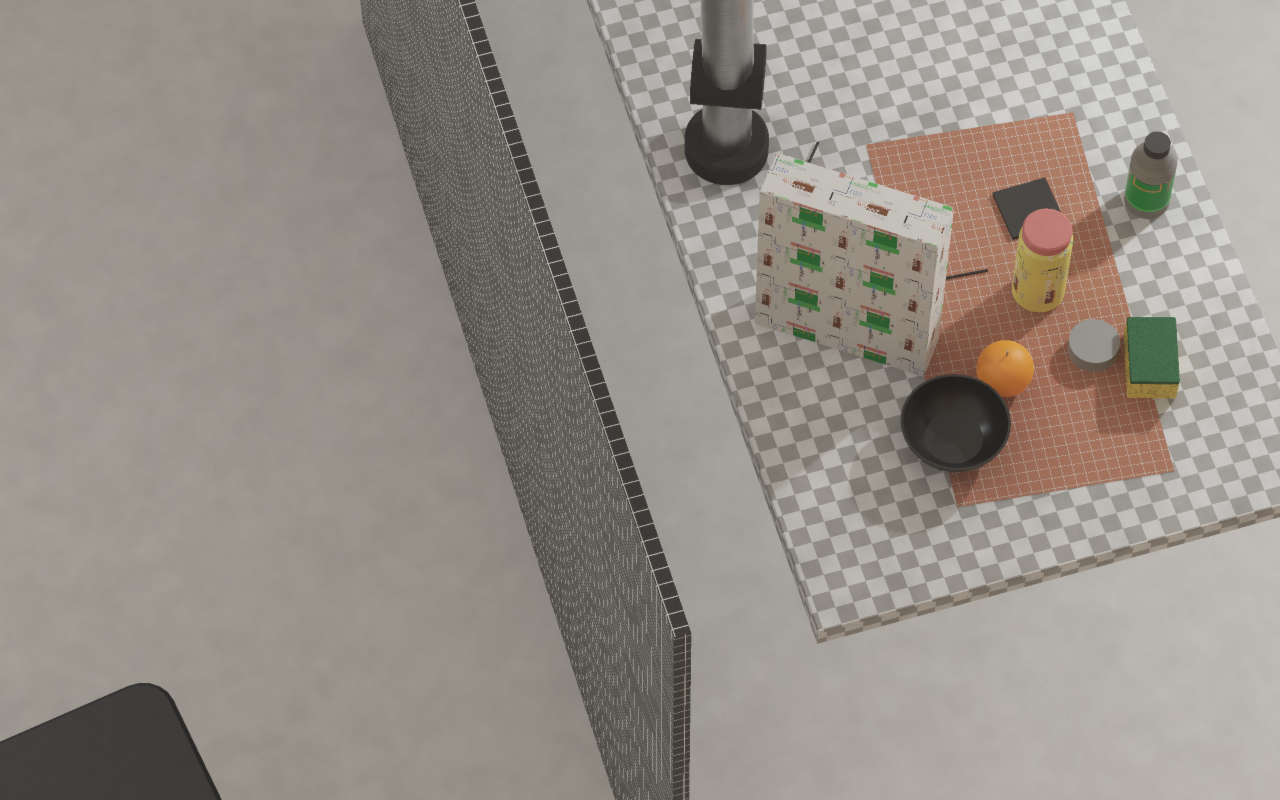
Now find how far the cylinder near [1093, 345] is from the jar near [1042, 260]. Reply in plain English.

Close to 0.13 metres.

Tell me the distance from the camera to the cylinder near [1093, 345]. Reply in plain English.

4.70 metres from the camera.

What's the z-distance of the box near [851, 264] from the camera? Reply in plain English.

The camera is 4.56 metres from the box near [851, 264].

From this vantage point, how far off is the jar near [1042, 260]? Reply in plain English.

About 4.65 metres.

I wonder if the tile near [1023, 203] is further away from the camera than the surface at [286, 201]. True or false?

false

